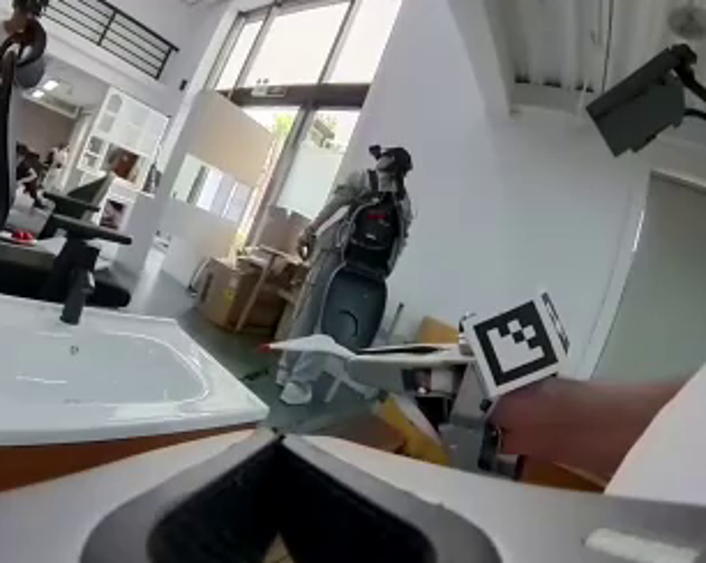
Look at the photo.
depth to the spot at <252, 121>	3316 mm
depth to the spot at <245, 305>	2677 mm
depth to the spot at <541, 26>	1854 mm
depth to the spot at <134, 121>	3768 mm
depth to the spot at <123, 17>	4096 mm
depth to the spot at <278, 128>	4089 mm
